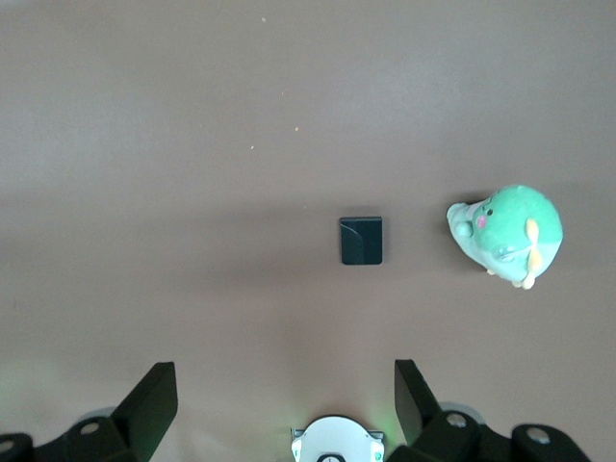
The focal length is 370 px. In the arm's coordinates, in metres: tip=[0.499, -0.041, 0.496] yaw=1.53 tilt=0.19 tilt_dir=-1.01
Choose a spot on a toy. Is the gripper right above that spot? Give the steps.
Toy: at (510, 231)
Going straight down, the gripper lands at: (346, 203)
Error right in the picture ~ 0.210 m
Error up in the picture ~ -0.006 m
Picture right, in the arm's axes = (cos(yaw), sin(yaw)) = (cos(1.53), sin(1.53)) = (0.041, 0.999)
Picture up, in the arm's axes = (-sin(yaw), cos(yaw)) = (-0.999, 0.041)
Move = error right * picture right + error up * picture up = 0.210 * (0.041, 0.999) + (-0.006) * (-0.999, 0.041) = (0.015, 0.210) m
Target = tip + move = (0.499, -0.041) + (0.015, 0.210) = (0.514, 0.169) m
Distance to move = sqrt(0.015**2 + 0.210**2) = 0.211 m
Lined up (within 0.02 m)? 0.211 >= 0.02, so no
